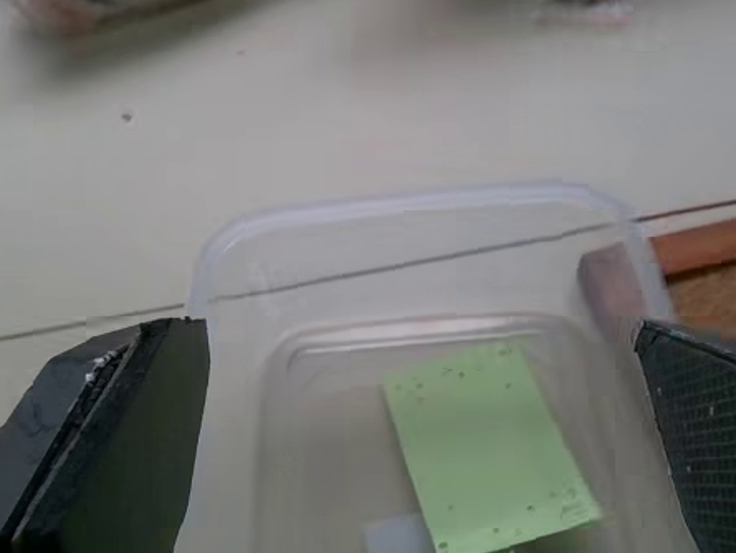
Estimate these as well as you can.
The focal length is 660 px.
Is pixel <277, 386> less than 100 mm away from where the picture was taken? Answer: no
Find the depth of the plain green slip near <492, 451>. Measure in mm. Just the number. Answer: 205
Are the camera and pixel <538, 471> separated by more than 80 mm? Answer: yes
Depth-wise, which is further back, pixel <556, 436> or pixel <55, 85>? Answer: pixel <55, 85>
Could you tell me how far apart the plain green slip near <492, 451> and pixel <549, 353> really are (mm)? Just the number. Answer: 40
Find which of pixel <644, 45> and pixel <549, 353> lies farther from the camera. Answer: pixel <644, 45>
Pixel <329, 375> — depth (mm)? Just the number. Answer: 225
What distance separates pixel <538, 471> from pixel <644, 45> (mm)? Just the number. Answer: 209
